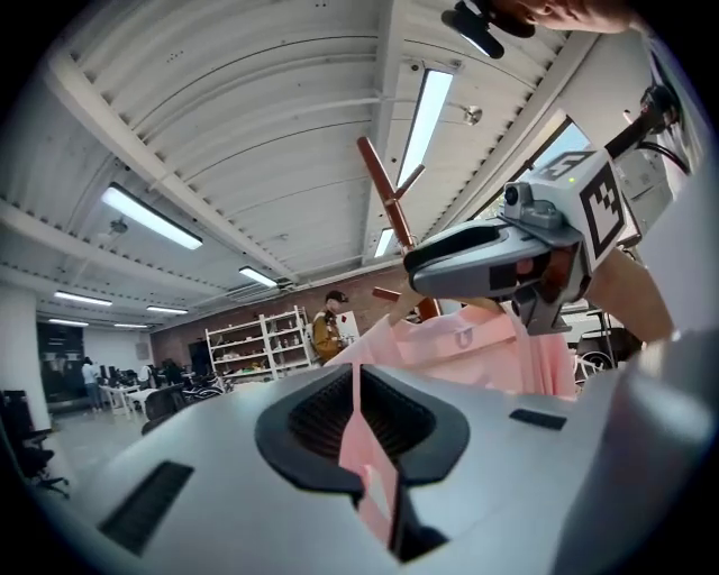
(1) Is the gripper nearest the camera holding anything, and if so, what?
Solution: Yes, it is pinching a piece of pink fabric between its black jaws.
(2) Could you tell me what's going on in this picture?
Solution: In a large workshop-like office with a white ribbed ceiling, a gripper's jaws are closed on pink fabric while a second gripper with black-and-white square markers is held nearby.
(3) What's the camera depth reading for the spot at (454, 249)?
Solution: 0.5 ft
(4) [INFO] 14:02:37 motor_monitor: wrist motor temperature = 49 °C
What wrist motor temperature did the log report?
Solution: 49 °C
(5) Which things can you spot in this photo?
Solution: There are two grippers, pink fabric, a reddish-brown wooden stand, white shelves, people, desks, office chairs and ceiling lights.
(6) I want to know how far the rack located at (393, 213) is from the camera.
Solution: 1.0 ft
